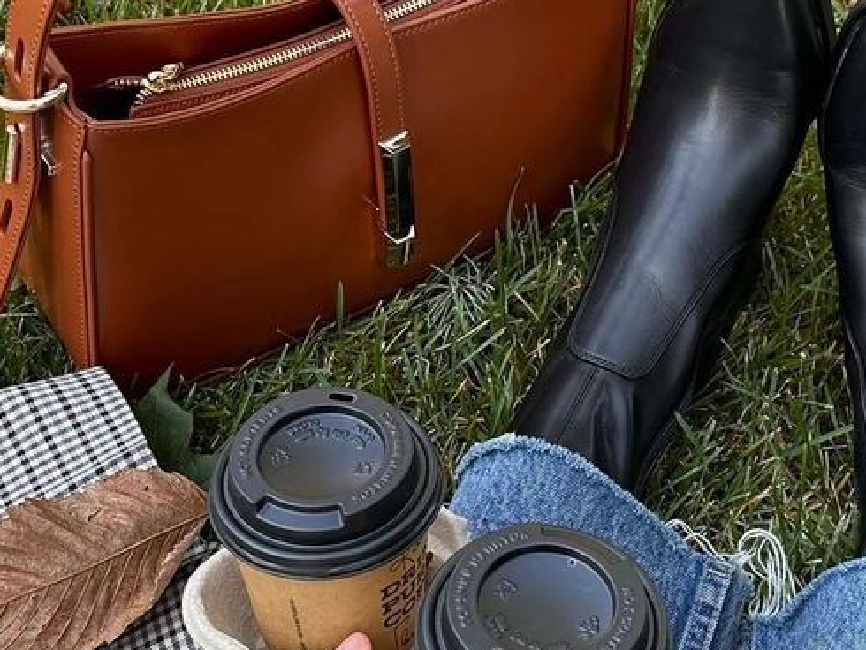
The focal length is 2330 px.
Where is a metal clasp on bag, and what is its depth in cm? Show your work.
Position in the image: (398, 200)
Opposite edges: (396, 133), (400, 267)
Span in the image = sqrt((400 - 396)^2 + (267 - 133)^2) = 134 px
Physical span: about 5.8 cm
Distance = focal length * physical span / span in the image = 2330 * 5.8 / 134 = 100.9 cm
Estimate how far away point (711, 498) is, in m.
1.023
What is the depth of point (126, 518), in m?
0.924
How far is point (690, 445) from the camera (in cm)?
103.5
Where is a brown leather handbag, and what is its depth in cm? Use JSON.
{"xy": [329, 69], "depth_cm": 95.0}
